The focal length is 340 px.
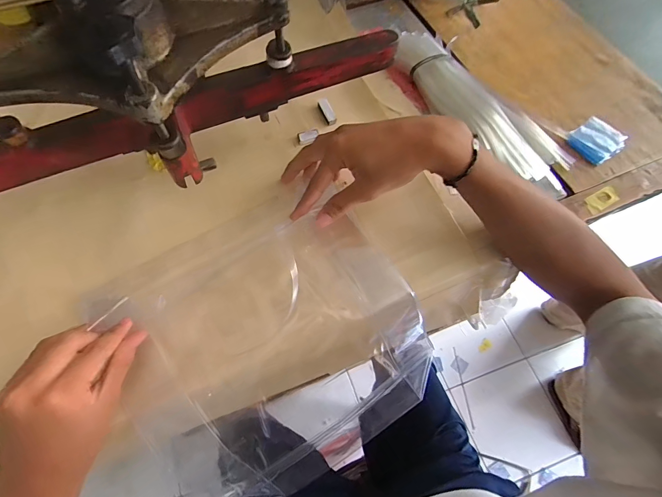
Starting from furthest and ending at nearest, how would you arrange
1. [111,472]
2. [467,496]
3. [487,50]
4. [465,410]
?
1. [465,410]
2. [111,472]
3. [487,50]
4. [467,496]

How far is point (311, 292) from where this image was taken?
1.074 ft

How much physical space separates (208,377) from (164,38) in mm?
275

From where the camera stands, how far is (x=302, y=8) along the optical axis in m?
0.480

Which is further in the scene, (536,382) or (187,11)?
(536,382)

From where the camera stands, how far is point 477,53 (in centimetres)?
50.0

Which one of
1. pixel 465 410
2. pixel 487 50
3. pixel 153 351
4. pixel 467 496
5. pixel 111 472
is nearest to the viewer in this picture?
pixel 153 351

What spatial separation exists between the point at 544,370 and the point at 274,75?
52.35 inches

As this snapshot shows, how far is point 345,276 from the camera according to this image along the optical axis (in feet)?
1.101

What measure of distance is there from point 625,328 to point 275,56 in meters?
0.399

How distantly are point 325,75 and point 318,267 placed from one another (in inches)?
7.77

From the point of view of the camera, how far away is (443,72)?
0.431 metres

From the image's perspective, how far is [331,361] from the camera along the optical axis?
0.332 metres

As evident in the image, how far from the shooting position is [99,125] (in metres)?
0.310

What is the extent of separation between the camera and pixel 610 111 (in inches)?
18.12

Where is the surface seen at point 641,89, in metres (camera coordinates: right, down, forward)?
(0.419, -0.214, 0.482)

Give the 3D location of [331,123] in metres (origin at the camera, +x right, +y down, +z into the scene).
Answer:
(0.000, -0.152, 0.417)

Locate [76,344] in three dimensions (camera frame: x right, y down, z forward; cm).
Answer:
(-19.8, 7.4, 25.1)

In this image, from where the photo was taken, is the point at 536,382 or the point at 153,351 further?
the point at 536,382

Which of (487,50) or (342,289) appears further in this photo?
(487,50)

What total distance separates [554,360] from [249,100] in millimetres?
1305

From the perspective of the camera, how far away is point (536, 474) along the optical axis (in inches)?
42.16

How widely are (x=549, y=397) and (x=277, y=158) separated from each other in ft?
4.310
